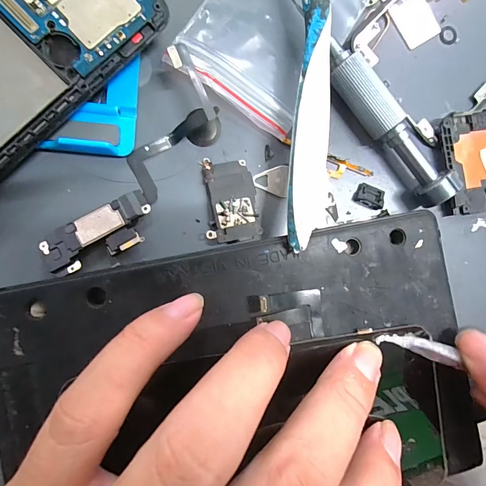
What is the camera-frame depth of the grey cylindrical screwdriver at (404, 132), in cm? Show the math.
Edge pixels: (330, 42), (453, 197)
True size across the line of sight ≈ 8.7 cm
Apparent size = √((453 - 330)² + (197 - 42)²) = 198 px
Focal length ≈ 330 px
Distance = focal length × true size / apparent size = 330 × 8.7 / 198 = 14.5 cm
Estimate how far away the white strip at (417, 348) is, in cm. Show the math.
Edge pixels: (376, 337), (463, 365)
True size across the line of sight ≈ 3.6 cm
Apparent size = √((463 - 376)² + (365 - 337)²) = 91 px
Distance = focal length × true size / apparent size = 330 × 3.6 / 91 = 13.1 cm
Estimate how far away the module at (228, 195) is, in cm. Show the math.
Edge pixels: (229, 161), (234, 242)
True size across the line of sight ≈ 3.4 cm
Apparent size = √((234 - 229)² + (242 - 161)²) = 81 px
Distance = focal length × true size / apparent size = 330 × 3.4 / 81 = 13.9 cm
